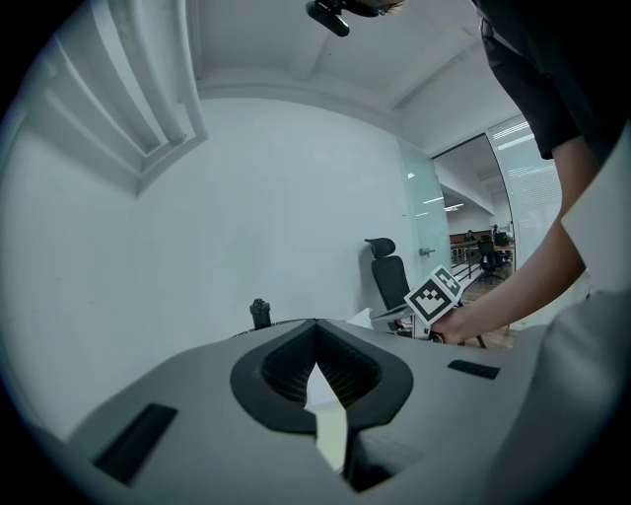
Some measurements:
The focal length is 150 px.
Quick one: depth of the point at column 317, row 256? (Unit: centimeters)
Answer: 110.1 centimeters
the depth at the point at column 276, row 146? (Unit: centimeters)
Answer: 107.2 centimeters
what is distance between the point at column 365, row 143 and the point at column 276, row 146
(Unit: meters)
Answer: 1.060 meters
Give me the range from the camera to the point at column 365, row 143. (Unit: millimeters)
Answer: 1475 millimeters
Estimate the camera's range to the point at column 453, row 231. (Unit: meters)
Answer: 2.041 meters
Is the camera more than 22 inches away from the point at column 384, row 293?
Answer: yep
